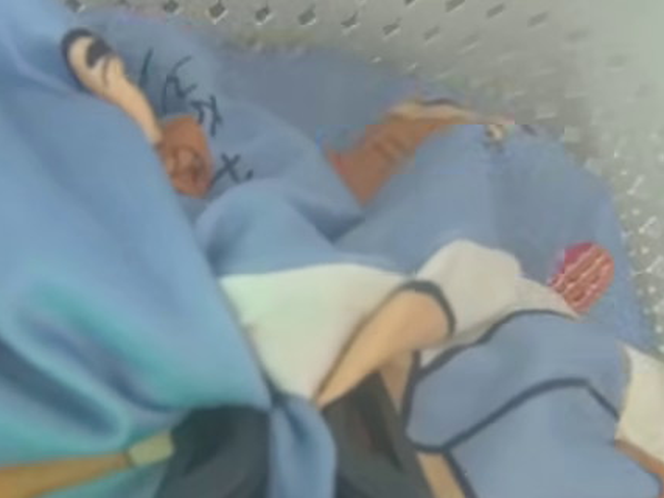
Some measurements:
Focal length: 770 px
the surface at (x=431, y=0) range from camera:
195 mm
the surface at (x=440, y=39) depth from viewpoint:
212 mm
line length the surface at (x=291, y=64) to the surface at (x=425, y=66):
41 mm
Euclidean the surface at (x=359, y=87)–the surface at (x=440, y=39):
26 mm
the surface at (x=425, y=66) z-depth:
223 mm
